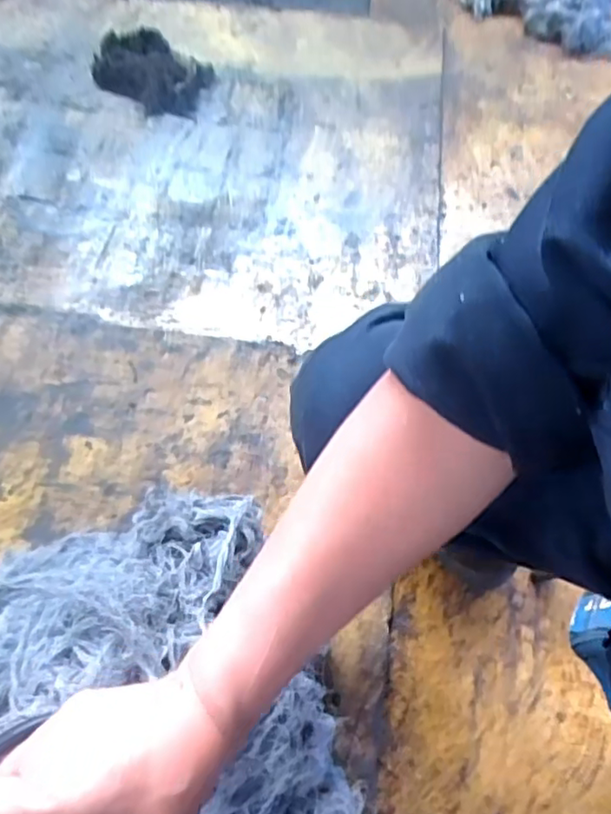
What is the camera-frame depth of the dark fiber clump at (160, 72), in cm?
134.9
